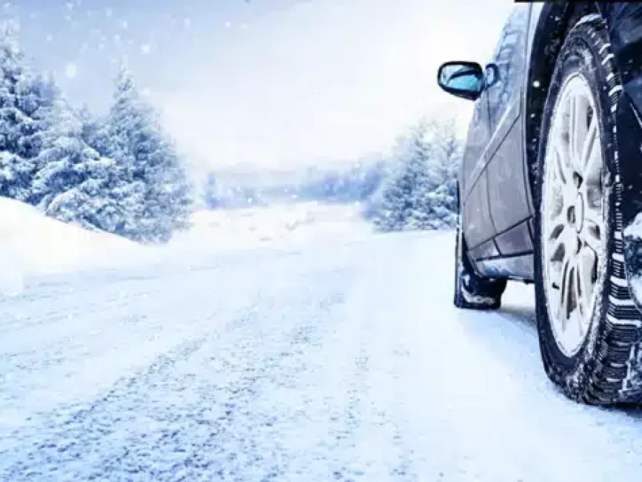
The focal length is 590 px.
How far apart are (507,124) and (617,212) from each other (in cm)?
106

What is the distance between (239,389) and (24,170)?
28.1 m

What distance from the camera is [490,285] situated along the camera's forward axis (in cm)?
386

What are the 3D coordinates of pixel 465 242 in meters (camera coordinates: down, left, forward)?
(0.01, -0.97, 3.96)

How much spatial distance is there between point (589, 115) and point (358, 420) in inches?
40.6

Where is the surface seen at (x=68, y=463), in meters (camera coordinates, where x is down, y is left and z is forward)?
(0.47, 0.53, 1.28)

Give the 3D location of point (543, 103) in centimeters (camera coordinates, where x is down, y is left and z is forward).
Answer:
(-45, -74, 193)

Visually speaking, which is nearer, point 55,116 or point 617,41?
point 617,41

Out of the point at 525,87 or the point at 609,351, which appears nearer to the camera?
the point at 609,351

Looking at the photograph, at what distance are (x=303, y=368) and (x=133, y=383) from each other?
22.9 inches

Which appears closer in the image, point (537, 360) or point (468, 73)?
point (537, 360)

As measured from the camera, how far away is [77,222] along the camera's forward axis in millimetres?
27734

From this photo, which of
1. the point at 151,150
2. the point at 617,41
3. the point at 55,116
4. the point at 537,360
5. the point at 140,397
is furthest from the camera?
the point at 151,150

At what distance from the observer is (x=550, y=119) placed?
5.87 ft

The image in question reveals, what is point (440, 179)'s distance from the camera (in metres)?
41.9

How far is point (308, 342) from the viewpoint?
2662 millimetres

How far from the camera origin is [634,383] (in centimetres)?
140

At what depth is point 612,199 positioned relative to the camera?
133 centimetres

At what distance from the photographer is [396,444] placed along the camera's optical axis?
1.37 m

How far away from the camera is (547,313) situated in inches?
72.3

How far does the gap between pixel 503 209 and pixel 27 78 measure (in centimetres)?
2762

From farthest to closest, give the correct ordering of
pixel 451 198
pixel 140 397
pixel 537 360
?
pixel 451 198
pixel 537 360
pixel 140 397

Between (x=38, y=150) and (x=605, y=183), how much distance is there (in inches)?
1146
